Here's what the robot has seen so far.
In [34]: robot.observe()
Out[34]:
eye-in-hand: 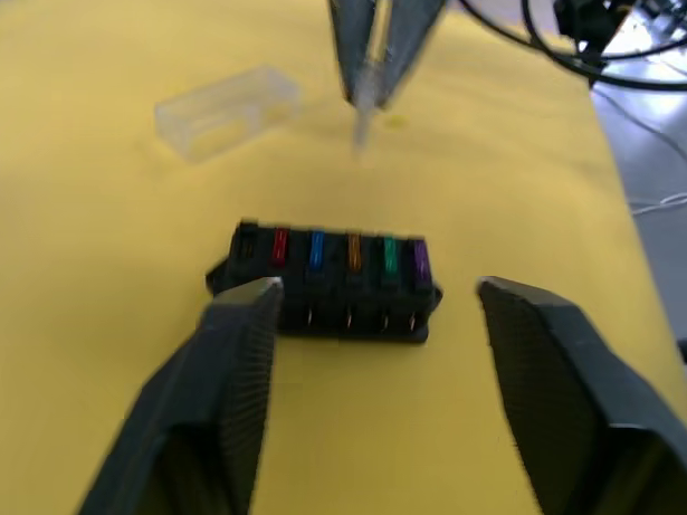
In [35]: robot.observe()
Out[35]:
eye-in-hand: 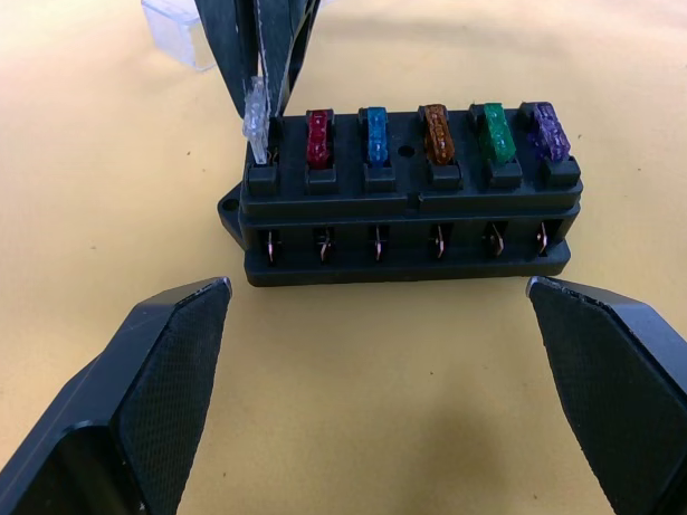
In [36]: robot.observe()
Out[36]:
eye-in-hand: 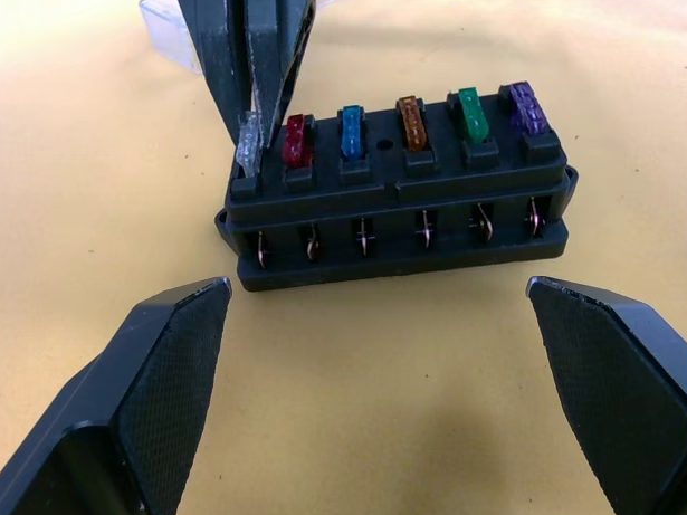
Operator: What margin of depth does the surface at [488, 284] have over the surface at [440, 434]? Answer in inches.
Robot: 1.0
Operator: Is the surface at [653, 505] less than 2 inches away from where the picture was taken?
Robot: No
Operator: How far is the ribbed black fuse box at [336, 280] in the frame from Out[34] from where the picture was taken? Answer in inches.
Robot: 7.4
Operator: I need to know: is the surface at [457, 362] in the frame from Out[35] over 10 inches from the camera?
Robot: No
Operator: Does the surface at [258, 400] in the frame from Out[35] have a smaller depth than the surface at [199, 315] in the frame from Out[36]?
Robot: No
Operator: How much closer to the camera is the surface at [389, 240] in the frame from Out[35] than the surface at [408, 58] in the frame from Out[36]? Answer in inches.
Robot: 2.9
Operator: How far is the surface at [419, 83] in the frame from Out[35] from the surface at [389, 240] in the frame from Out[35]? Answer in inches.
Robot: 3.7
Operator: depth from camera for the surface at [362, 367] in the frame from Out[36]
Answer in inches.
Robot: 4.6
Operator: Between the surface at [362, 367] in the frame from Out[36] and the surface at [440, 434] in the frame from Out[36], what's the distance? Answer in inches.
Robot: 1.0
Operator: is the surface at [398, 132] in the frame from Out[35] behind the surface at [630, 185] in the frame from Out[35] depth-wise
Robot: No
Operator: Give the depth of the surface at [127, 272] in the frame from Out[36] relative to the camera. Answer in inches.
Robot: 5.5
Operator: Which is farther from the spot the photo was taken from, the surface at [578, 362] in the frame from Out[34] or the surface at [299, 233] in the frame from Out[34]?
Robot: surface at [299, 233] in the frame from Out[34]
